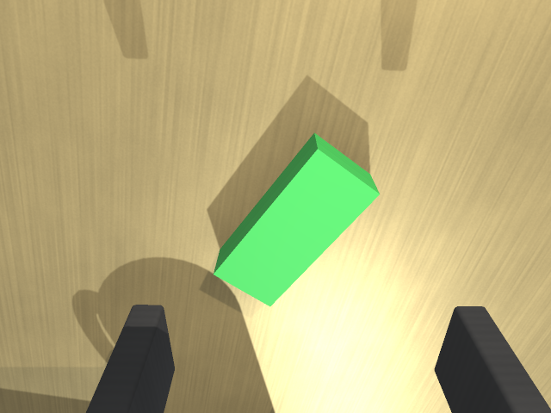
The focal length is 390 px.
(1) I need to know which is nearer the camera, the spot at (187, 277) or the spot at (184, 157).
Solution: The spot at (184, 157).
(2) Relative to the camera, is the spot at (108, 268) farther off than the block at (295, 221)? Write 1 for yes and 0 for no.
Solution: 1
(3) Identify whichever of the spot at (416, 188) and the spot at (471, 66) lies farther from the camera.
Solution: The spot at (416, 188).
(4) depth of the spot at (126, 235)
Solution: 174mm.
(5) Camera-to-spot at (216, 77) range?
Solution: 141mm.
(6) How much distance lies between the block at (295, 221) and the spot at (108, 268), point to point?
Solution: 97mm.
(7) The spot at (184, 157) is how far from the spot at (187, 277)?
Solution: 61mm.
